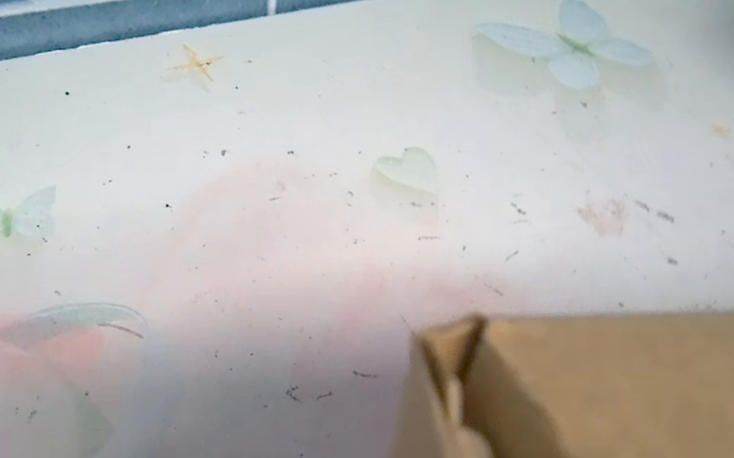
How far does the point at (553, 12) lie from the point of view of this shot? 19.4 inches
What's the camera depth reading for the point at (218, 256)? 10.5 inches
how far away is the point at (402, 34) from the camera in this shot 17.0 inches
i need the depth for the point at (47, 309) 9.0 inches
How long would a straight line from the point at (394, 14) to the point at (646, 154) be? 7.1 inches
